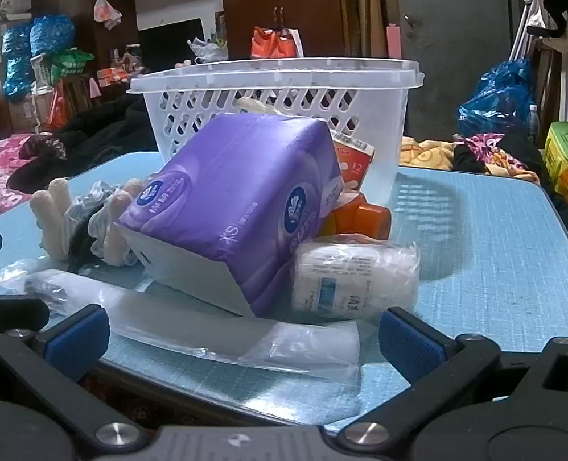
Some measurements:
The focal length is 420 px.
Need to know if the orange bottle @ (362, 216) is further from the camera than the white wrapped roll @ (356, 278).
Answer:
Yes.
How far is the spot at (262, 12) from where the picture was taken? No need to be exact.
Answer:
From the lens, the spot at (262, 12) is about 238 centimetres away.
what depth is the blue counter @ (496, 227) at
No need to be exact.
Answer:
The distance between the camera and the blue counter @ (496, 227) comes out to 34 centimetres.
